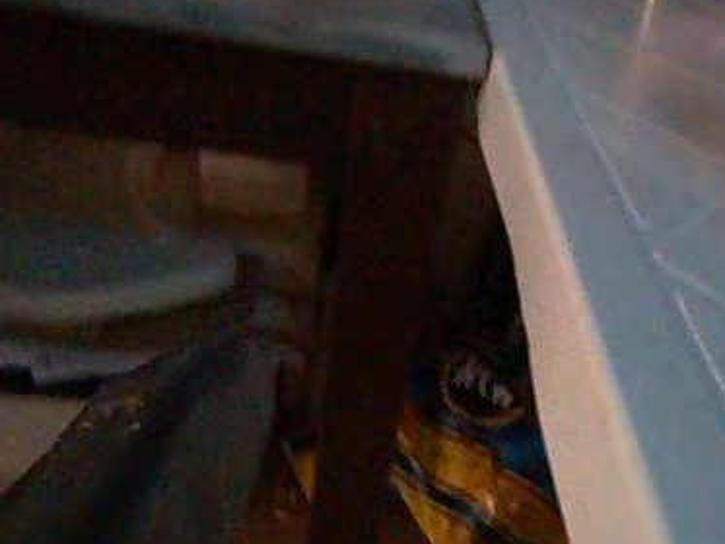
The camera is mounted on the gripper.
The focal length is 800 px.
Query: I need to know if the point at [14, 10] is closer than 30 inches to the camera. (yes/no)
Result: yes
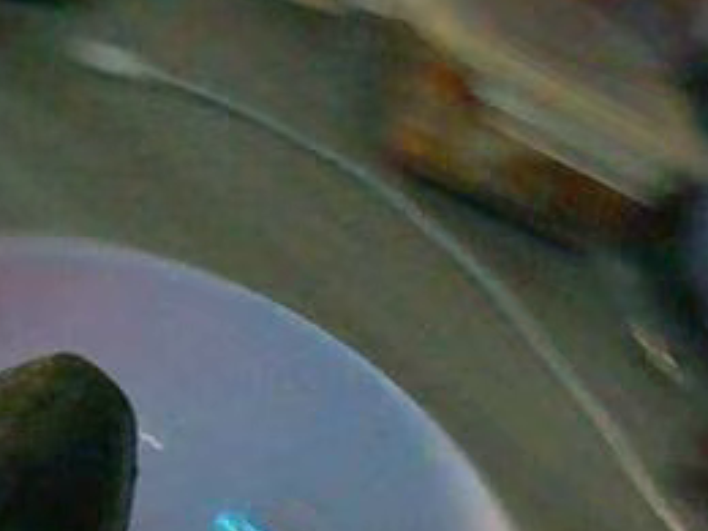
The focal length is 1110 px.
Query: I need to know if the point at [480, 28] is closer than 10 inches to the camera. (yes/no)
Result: no
